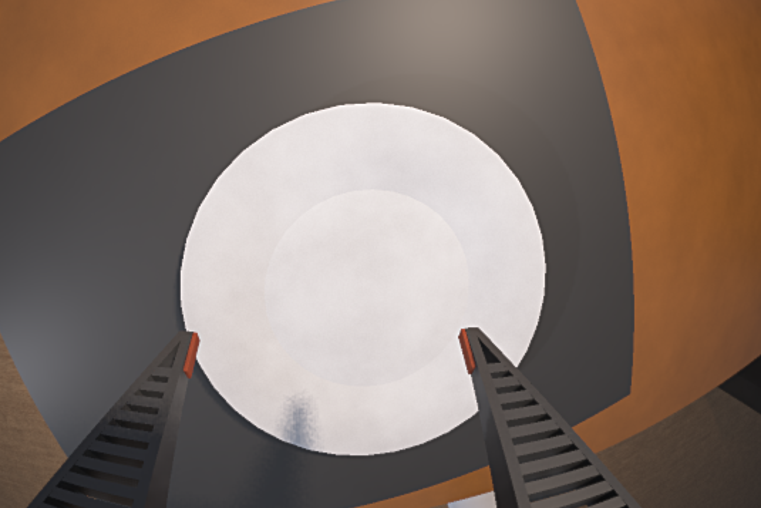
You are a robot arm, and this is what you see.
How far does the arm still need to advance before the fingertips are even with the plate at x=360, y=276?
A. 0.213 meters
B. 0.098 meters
B.
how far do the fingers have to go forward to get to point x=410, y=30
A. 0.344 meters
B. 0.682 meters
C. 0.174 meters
C.
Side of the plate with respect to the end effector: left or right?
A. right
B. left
A.
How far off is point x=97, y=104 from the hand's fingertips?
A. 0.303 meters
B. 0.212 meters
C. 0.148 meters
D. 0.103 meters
B.
